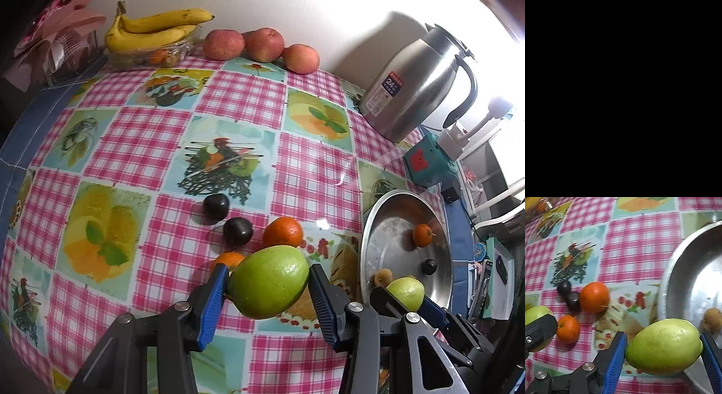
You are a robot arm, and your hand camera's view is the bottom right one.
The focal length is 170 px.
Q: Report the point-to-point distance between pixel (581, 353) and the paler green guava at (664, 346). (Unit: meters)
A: Pixel (581, 353) and the paler green guava at (664, 346) sit about 0.151 metres from each other.
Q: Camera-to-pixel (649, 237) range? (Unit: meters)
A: From the viewpoint of this photo, pixel (649, 237) is 0.232 metres away.
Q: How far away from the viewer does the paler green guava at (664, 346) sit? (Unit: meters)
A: The paler green guava at (664, 346) is at a depth of 0.092 metres.
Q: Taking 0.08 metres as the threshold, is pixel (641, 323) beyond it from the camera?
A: yes
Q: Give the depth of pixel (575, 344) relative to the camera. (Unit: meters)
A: In this image, the depth of pixel (575, 344) is roughly 0.217 metres.
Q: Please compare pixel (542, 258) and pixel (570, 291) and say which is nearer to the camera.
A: Comparing how far pixel (542, 258) and pixel (570, 291) are from the camera, the nearer is pixel (570, 291).
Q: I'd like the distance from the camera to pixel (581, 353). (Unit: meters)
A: Pixel (581, 353) has a depth from the camera of 0.209 metres.
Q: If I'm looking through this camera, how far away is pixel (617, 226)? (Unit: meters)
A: From where the picture was taken, pixel (617, 226) is about 0.264 metres away.
